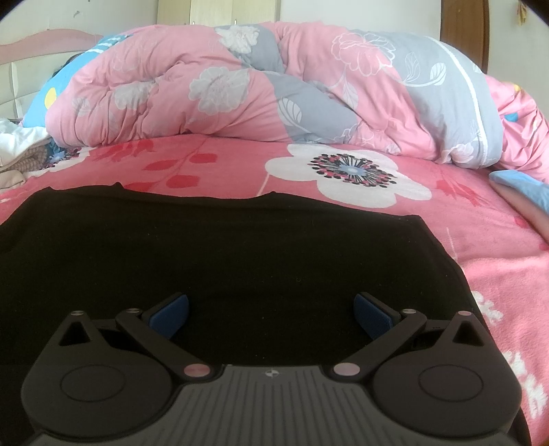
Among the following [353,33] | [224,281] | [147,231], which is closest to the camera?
[224,281]

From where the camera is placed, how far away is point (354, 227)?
208 millimetres

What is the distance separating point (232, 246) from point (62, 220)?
0.603 ft

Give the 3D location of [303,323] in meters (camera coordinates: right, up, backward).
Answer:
(0.017, -0.046, -0.128)

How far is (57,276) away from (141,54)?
1.501ft

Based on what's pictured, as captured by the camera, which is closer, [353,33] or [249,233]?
[249,233]

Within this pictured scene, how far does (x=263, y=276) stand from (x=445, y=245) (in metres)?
0.182

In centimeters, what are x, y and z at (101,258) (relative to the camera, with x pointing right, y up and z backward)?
(-12.6, -1.7, -16.0)

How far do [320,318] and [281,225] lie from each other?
0.092 metres

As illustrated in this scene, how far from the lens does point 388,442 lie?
0.032 m

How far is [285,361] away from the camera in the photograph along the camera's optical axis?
10.6cm

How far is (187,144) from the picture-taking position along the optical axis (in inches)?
16.78

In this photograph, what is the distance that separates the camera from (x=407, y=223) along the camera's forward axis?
22.2 cm

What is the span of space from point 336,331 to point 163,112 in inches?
17.62

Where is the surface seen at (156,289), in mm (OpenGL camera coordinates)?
(-70, -33, -144)

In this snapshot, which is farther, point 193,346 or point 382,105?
point 382,105

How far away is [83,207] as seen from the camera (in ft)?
0.706

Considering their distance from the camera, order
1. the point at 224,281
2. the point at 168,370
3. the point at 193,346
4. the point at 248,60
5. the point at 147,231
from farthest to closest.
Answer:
1. the point at 248,60
2. the point at 147,231
3. the point at 224,281
4. the point at 193,346
5. the point at 168,370

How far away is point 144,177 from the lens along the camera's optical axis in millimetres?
315

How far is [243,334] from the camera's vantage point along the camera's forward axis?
0.122 m

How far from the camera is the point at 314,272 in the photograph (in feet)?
0.526

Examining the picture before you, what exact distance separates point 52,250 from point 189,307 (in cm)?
14.5

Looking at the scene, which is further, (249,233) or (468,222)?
(468,222)
